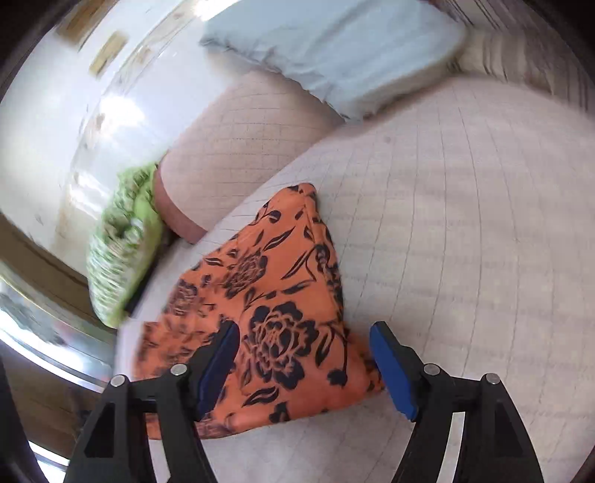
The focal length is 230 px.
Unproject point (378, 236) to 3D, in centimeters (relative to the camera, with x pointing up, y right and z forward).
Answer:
(2.6, 8.4, 24.1)

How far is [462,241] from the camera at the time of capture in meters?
0.176

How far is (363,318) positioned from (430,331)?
0.217ft

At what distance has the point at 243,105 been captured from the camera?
41.1cm

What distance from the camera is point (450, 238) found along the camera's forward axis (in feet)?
0.610

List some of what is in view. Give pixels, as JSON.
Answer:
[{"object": "cloth", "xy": [268, 297]}]

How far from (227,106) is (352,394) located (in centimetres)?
56.9

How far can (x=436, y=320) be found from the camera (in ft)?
0.534

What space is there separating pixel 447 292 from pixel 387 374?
0.407ft

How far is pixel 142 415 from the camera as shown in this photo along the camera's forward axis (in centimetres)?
5.5

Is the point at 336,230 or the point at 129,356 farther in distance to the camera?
the point at 129,356

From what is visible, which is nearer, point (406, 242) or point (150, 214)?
point (406, 242)

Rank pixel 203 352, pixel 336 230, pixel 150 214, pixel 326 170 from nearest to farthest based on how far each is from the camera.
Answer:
pixel 203 352 < pixel 336 230 < pixel 326 170 < pixel 150 214

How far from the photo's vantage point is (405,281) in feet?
0.650

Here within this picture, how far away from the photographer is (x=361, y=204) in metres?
0.278

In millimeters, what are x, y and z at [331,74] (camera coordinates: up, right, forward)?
(280, 44, 259)

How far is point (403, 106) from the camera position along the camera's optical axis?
1.052ft
